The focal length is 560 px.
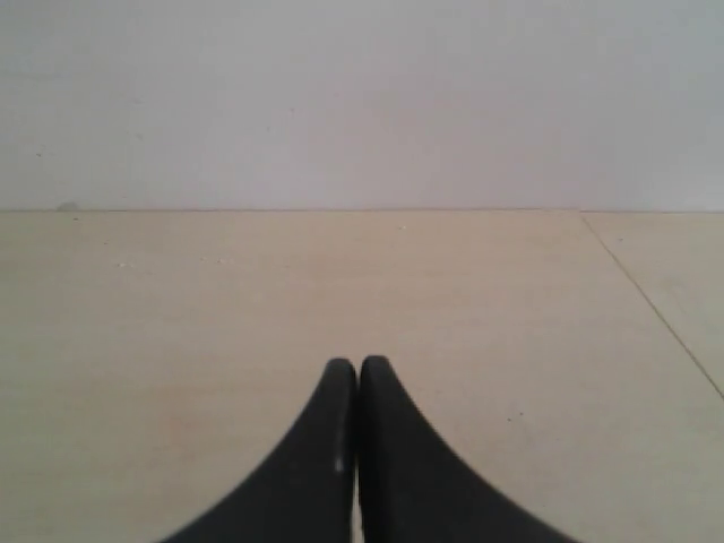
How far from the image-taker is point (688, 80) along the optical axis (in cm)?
58.7

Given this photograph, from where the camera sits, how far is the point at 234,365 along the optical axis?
0.463 meters

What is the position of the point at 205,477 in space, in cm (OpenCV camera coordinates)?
(-10.6, 15.7, 38.6)

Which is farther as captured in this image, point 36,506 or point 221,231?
point 221,231

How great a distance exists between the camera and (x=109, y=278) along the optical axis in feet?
1.755

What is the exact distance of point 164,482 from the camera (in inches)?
14.99

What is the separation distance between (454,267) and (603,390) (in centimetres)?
18.7

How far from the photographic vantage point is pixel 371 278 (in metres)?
0.566

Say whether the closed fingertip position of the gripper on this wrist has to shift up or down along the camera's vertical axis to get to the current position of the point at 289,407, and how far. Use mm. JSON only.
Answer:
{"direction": "down", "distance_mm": 91}

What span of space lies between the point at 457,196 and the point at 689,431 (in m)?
0.328

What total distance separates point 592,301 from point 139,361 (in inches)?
16.93

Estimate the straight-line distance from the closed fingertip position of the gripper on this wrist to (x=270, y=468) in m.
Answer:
0.046

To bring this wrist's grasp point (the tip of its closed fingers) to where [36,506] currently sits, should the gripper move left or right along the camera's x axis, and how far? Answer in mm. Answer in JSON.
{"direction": "left", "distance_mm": 208}

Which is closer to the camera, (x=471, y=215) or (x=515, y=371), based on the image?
(x=515, y=371)

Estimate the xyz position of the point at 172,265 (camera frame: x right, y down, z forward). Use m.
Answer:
(-0.187, 0.016, 0.557)

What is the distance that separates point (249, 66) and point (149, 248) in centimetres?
21.1

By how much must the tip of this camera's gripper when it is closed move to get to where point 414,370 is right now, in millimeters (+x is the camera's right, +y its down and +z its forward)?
(47, 71, 354)

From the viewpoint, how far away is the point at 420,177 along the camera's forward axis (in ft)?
2.063

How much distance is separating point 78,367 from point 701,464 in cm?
48.9

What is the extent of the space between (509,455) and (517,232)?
304mm

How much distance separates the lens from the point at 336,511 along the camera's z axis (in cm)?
6.5

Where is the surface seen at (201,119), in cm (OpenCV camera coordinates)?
(-15.6, -12.8, 55.1)

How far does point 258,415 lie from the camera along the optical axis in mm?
427

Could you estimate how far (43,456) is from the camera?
0.390 metres
